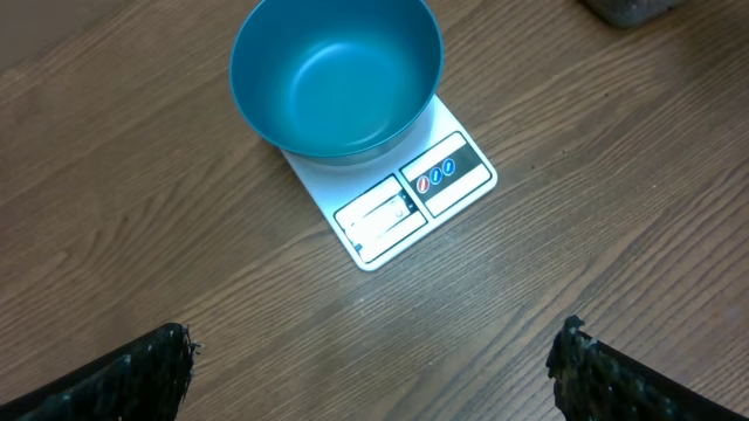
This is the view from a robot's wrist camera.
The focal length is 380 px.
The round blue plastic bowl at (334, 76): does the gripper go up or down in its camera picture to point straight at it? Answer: Up.
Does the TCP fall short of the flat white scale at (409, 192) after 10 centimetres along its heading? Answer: Yes.
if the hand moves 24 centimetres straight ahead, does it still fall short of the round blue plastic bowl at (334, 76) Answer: Yes.
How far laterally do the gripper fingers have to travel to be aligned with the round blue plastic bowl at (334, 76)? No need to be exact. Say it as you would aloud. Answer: Left by four centimetres.
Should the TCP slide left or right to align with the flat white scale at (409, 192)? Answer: Right.
